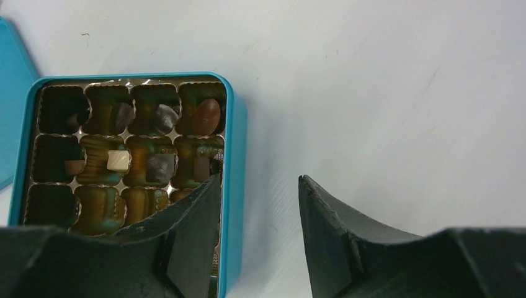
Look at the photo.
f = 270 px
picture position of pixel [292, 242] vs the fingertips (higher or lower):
Lower
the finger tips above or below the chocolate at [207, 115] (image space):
Below
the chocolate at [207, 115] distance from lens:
23.0 cm
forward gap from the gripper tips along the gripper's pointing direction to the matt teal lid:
17.3 cm
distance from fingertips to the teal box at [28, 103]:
22.0 cm
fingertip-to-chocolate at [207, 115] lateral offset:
4.5 cm left
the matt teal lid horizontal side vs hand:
Left
